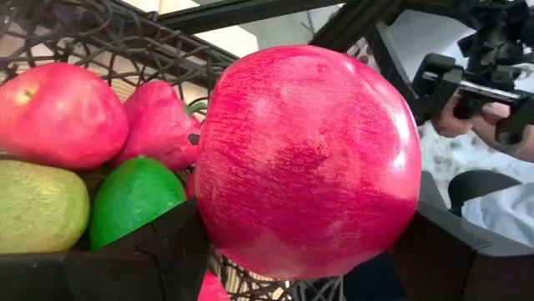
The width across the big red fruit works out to 6.7 cm.
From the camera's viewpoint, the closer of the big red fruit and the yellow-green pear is the big red fruit.
